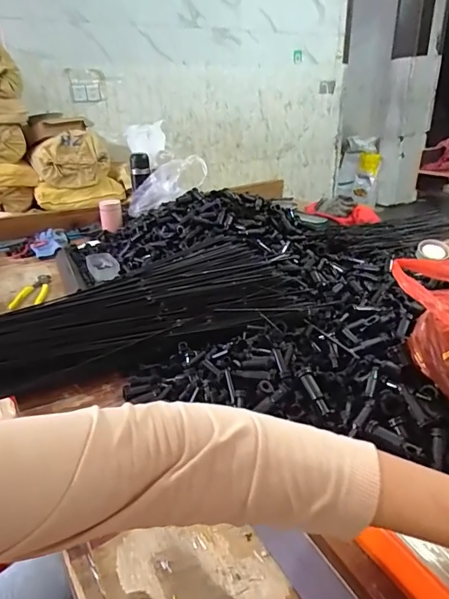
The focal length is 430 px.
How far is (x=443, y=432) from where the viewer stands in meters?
0.44

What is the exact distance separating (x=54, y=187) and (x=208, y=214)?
1392 millimetres

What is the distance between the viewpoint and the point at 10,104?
2.12m

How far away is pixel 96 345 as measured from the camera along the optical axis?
0.64m

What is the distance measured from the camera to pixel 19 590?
435mm

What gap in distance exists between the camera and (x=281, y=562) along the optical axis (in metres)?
0.40

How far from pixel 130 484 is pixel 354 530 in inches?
6.00

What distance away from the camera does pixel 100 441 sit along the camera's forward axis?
0.864ft

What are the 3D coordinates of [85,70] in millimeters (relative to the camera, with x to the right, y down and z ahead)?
(-789, -1294, 2428)

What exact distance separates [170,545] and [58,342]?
33.5cm

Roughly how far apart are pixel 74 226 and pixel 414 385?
111.3 centimetres

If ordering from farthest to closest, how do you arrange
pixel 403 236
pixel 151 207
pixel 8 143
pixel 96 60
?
pixel 96 60 > pixel 8 143 > pixel 151 207 > pixel 403 236

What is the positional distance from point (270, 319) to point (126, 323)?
0.22 m

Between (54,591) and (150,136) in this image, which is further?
(150,136)

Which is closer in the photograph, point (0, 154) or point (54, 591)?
point (54, 591)

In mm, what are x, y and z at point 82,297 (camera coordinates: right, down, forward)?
(-230, -3, 694)

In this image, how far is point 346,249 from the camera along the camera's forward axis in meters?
0.99

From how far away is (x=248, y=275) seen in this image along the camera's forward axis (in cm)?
74.7

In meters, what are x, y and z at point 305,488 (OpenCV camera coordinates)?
(0.053, 0.124, 0.284)

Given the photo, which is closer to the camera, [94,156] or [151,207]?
[151,207]

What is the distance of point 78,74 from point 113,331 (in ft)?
7.62

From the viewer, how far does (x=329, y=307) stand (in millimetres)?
700

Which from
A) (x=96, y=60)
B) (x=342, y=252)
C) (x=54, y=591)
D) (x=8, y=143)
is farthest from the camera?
(x=96, y=60)
